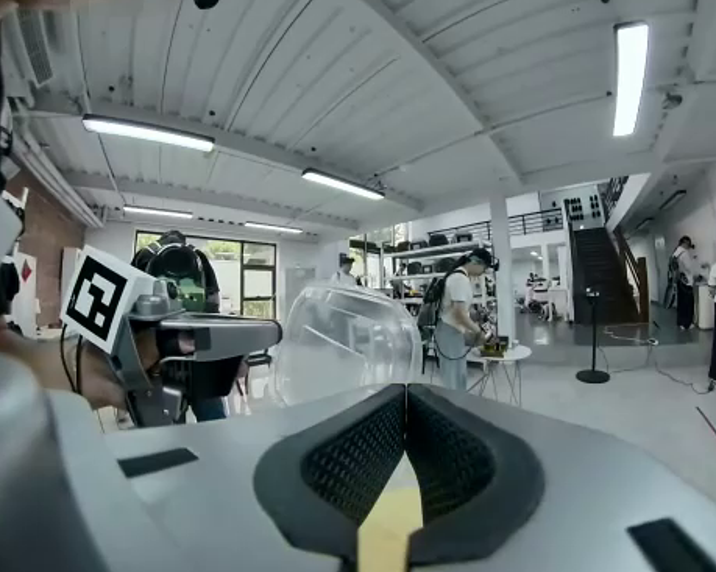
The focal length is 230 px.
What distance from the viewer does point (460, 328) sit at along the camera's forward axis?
5.619 feet

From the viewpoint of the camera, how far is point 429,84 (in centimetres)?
150.6

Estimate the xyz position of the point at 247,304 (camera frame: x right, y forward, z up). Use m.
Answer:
(-2.762, 5.825, -0.478)

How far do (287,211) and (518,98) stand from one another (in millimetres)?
4414

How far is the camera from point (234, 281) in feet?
18.998

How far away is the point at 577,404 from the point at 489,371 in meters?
1.327

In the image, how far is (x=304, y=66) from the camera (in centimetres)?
141.3

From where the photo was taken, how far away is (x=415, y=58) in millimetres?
1112

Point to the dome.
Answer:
[343, 338]

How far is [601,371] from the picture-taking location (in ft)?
6.154

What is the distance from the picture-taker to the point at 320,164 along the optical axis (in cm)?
294.9

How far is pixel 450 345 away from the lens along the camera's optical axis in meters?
1.760

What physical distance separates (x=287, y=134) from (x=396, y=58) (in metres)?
1.487

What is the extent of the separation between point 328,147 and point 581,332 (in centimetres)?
479.0

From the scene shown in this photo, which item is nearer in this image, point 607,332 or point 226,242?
point 607,332

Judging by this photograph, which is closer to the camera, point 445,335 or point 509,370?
point 445,335

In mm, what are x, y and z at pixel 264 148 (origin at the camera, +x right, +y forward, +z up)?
(-1146, 2491, 1560)

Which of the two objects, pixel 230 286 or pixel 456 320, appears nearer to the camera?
pixel 456 320
